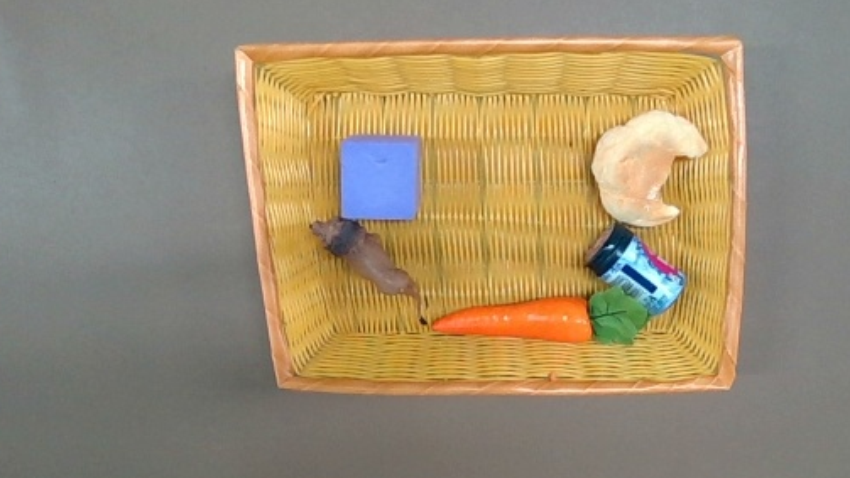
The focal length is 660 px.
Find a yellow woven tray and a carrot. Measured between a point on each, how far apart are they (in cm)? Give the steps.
Yellow woven tray: at (509, 117), depth ≈ 55.9 cm
Carrot: at (546, 320), depth ≈ 56.7 cm
Offset across the image ≈ 17.7 cm
Depth offset = 56.7 - 55.9 = 0.8 cm
Straight-line distance = sqrt(offset across the image^2 + depth offset^2) = sqrt(17.7^2 + 0.8^2) = 17.7 cm
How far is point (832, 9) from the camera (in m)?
0.537
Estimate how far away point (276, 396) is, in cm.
62.6
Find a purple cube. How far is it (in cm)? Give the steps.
Position in the image: (381, 164)
Edge pixels: (380, 135), (380, 218)
Size in the image = 218 - 135 = 83 px
Physical size ≈ 6.5 cm
Distance = focal length * physical size / size in the image = 660 * 6.5 / 83 = 51.7 cm
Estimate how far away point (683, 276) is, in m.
0.546
